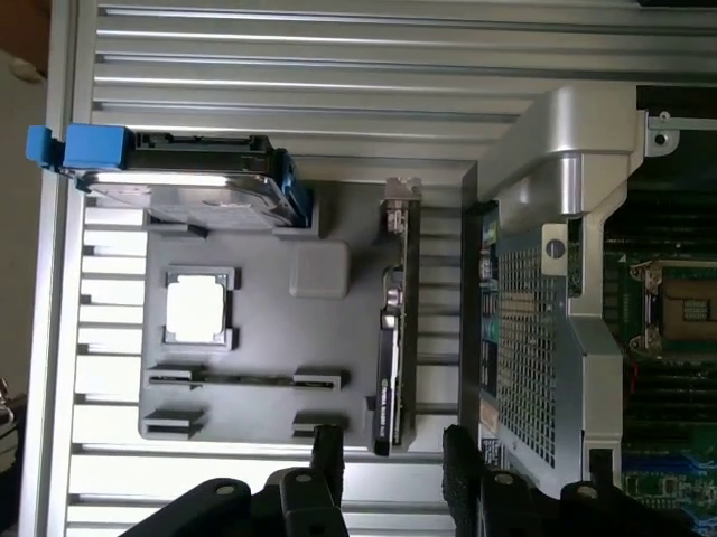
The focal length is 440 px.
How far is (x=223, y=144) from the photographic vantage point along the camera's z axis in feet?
0.67

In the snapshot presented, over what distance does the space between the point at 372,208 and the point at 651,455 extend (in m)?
0.29

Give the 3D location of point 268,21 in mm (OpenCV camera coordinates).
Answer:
(-75, -213, 370)

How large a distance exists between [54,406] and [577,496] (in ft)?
1.31

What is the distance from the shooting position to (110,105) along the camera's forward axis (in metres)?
0.37

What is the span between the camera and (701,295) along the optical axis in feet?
1.11

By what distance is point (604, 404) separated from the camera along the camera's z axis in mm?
185

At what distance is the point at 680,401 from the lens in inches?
13.06

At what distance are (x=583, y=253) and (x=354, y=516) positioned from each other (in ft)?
0.89

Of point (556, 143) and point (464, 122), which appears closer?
point (556, 143)

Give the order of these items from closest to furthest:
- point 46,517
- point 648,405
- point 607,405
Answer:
point 607,405, point 648,405, point 46,517

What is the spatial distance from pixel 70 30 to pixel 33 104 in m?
1.13

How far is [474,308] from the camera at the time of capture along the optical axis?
34.3 centimetres

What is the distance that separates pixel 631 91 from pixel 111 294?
373mm

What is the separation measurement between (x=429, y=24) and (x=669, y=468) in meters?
0.40

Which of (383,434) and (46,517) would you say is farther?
(46,517)

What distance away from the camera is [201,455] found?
1.153ft

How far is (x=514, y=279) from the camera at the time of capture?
0.894 feet

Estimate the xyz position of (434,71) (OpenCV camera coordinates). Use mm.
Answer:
(64, -170, 368)

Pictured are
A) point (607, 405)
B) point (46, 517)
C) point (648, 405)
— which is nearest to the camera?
point (607, 405)

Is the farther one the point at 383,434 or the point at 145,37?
the point at 145,37

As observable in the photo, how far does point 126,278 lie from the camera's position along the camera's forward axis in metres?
0.36

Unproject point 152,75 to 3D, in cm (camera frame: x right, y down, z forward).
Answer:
(-17.2, -16.7, 36.7)
